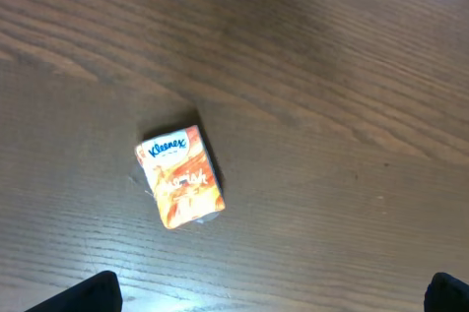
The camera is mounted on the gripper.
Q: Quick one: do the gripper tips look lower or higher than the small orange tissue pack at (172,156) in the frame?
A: Lower.
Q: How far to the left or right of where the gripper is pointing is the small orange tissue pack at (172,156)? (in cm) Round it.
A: Left by 8cm.
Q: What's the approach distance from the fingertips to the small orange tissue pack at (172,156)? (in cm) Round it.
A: 17cm.
